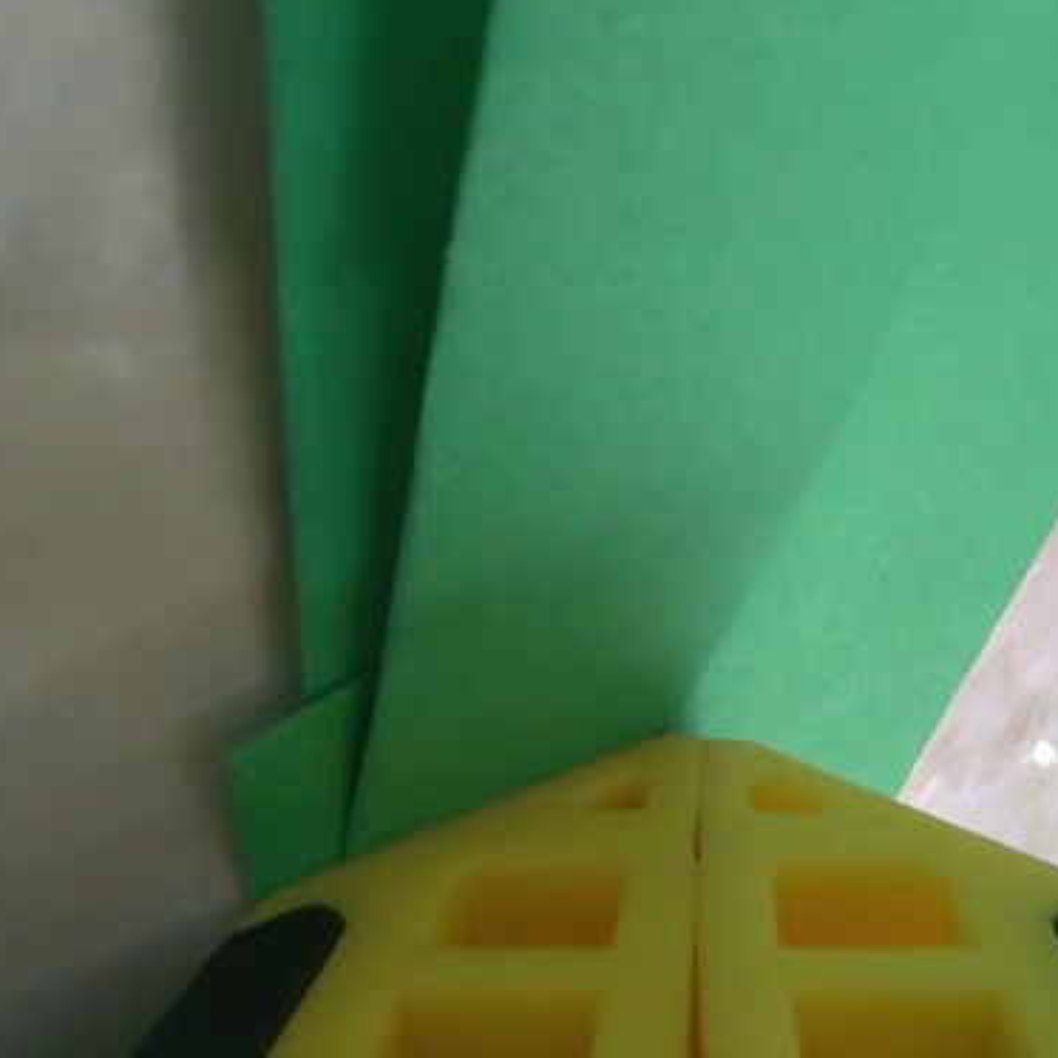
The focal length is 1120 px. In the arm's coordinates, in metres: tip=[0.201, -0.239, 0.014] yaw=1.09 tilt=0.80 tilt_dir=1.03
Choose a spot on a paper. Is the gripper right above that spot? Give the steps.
Paper: pixel (795, 265)
Where the gripper would land: (689, 786)
Offset right in the image ≈ 0.009 m
Offset up in the image ≈ 0.045 m
Image right, in the arm's axes = (cos(yaw), sin(yaw)) = (cos(1.09), sin(1.09)) = (0.462, 0.887)
Image up, in the arm's axes = (-sin(yaw), cos(yaw)) = (-0.887, 0.462)
Move = offset right × image right + offset up × image up = 0.009 × (0.462, 0.887) + 0.045 × (-0.887, 0.462) = (-0.036, 0.029) m
Goal = tip + move = (0.201, -0.239) + (-0.036, 0.029) = (0.165, -0.210) m
Distance to move = √((-0.036)² + 0.029²) = 0.046 m
Lined up (within 0.02 m)? 0.046 ≥ 0.02, so no
